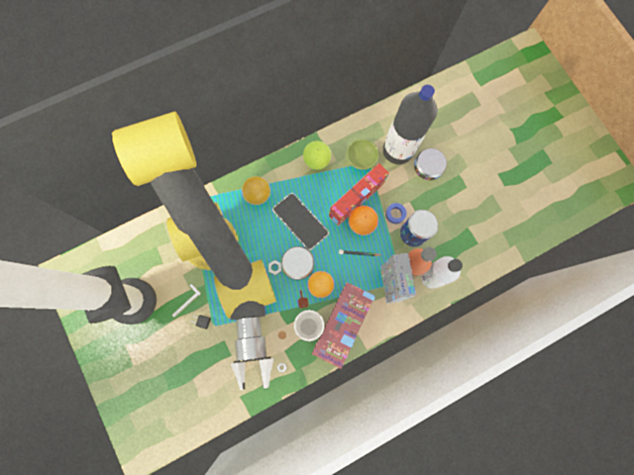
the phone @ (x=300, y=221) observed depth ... 1.2 m
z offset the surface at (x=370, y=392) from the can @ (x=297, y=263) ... 0.3 m
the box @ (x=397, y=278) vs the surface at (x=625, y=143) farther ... the surface at (x=625, y=143)
